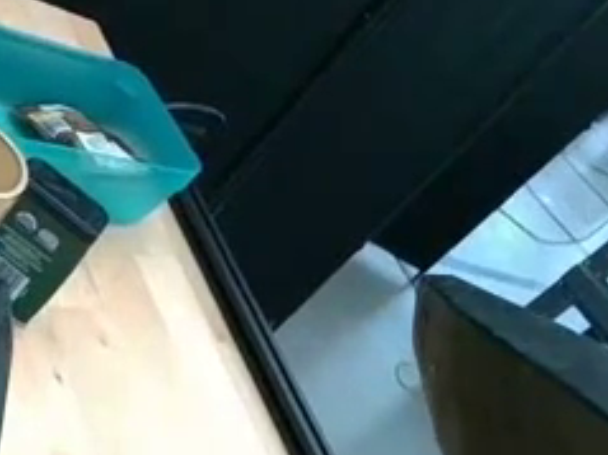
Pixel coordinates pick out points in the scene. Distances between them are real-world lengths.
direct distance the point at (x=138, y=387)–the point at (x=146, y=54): 1.02 meters
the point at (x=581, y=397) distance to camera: 0.08 meters
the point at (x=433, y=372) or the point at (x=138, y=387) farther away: the point at (x=138, y=387)
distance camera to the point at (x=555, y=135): 2.82 meters
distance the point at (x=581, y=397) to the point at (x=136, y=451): 0.41 meters
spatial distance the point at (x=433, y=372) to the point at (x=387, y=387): 2.48 meters
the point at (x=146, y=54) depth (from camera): 1.42 meters
